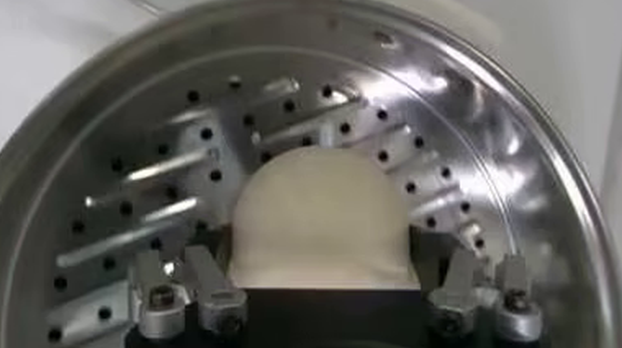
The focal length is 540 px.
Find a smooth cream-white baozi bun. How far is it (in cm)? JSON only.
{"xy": [315, 221], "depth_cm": 23.0}
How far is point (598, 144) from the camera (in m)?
0.53
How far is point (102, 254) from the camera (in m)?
0.27
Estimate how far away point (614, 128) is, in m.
0.53
